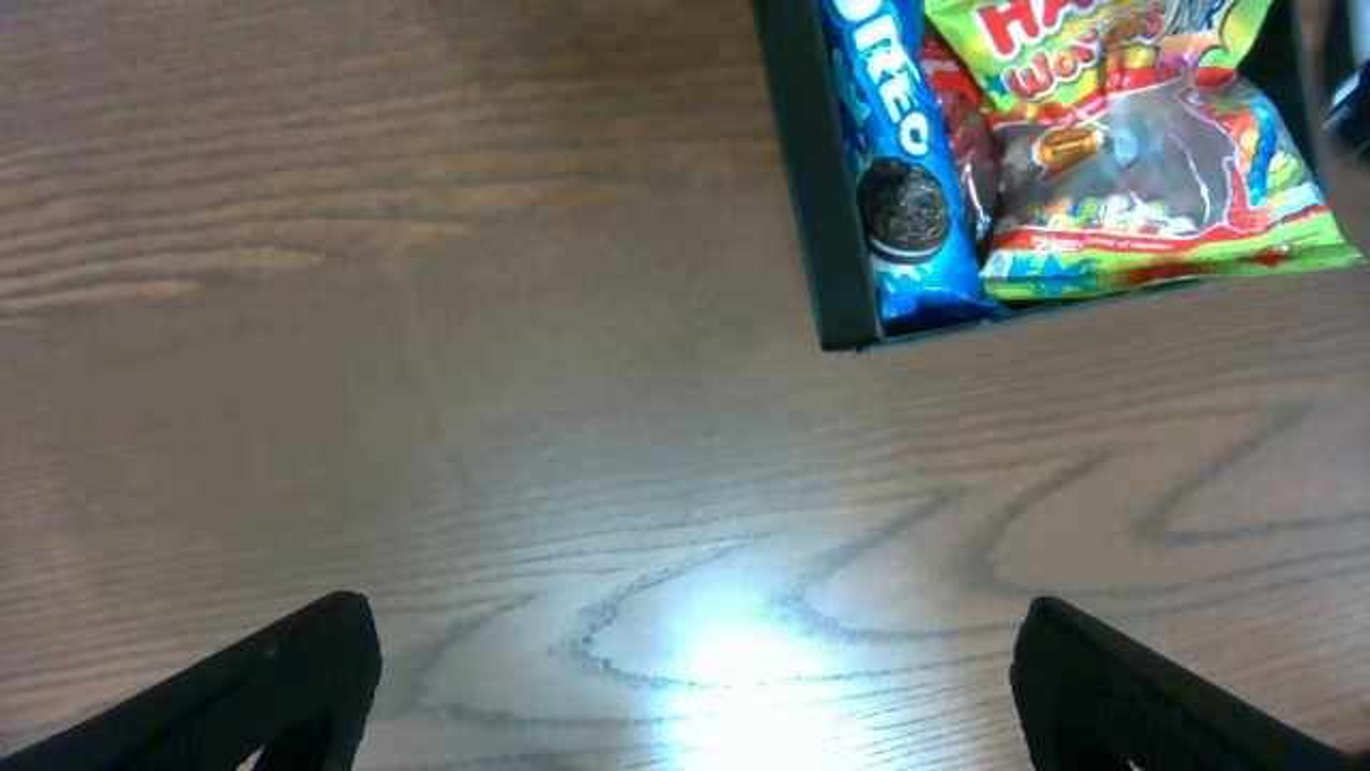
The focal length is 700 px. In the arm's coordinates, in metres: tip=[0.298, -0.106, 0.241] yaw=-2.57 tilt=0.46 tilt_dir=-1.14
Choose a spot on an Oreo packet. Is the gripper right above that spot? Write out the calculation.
Oreo packet: pixel (921, 245)
Spot straight below the gripper: (652, 451)
Error right in the image: about 0.099 m
Error up in the image: about 0.087 m
Image right, in the arm's axes = (cos(yaw), sin(yaw)) = (cos(-2.57), sin(-2.57)) = (-0.841, -0.541)
Image up, in the arm's axes = (-sin(yaw), cos(yaw)) = (0.541, -0.841)
Move = error right * image right + error up * image up = 0.099 * (-0.841, -0.541) + 0.087 * (0.541, -0.841) = (-0.036, -0.127) m
Goal = tip + move = (0.298, -0.106) + (-0.036, -0.127) = (0.262, -0.233) m
Length of the move = sqrt((-0.036)^2 + (-0.127)^2) = 0.132 m
Lined up (within 0.02 m)? 0.132 >= 0.02, so no
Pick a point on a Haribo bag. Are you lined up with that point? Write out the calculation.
Haribo bag: pixel (1163, 191)
Spot straight below the gripper: (652, 451)
Error right in the image: about 0.188 m
Error up in the image: about 0.107 m
Image right, in the arm's axes = (cos(yaw), sin(yaw)) = (cos(-2.57), sin(-2.57)) = (-0.841, -0.541)
Image up, in the arm's axes = (-sin(yaw), cos(yaw)) = (0.541, -0.841)
Move = error right * image right + error up * image up = 0.188 * (-0.841, -0.541) + 0.107 * (0.541, -0.841) = (-0.100, -0.192) m
Goal = tip + move = (0.298, -0.106) + (-0.100, -0.192) = (0.198, -0.298) m
Length of the move = sqrt((-0.100)^2 + (-0.192)^2) = 0.216 m
Lined up (within 0.02 m)? 0.216 >= 0.02, so no
